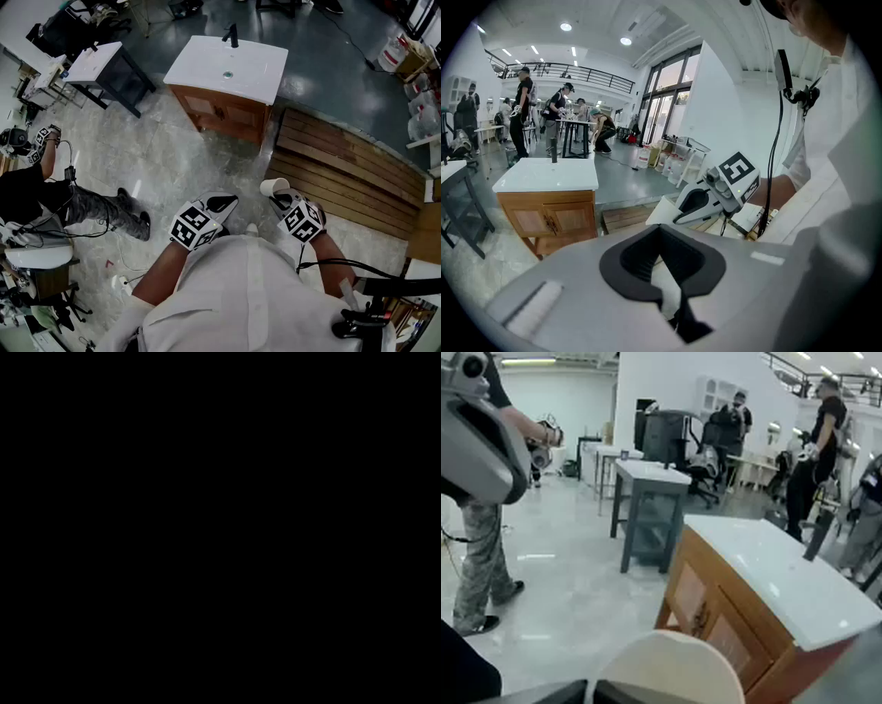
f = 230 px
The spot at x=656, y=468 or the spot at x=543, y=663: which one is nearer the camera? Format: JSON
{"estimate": "spot at x=543, y=663"}
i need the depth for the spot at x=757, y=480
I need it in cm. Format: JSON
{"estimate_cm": 497.8}
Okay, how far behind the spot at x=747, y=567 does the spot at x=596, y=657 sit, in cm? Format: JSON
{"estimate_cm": 38.6}
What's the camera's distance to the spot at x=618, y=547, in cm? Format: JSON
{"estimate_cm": 206.9}
